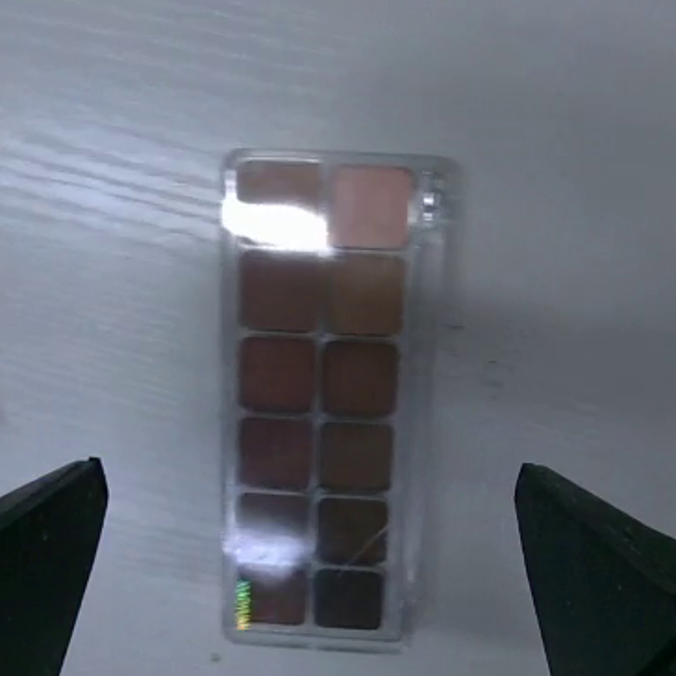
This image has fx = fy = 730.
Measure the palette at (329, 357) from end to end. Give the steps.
Actual size ≈ 13.5 cm
Opposite edges: (315, 645), (339, 154)
Size in the image = √((339 − 315)² + (645 − 154)²) = 492 px
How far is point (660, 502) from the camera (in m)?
0.19
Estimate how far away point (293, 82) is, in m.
0.17
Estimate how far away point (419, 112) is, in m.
0.17
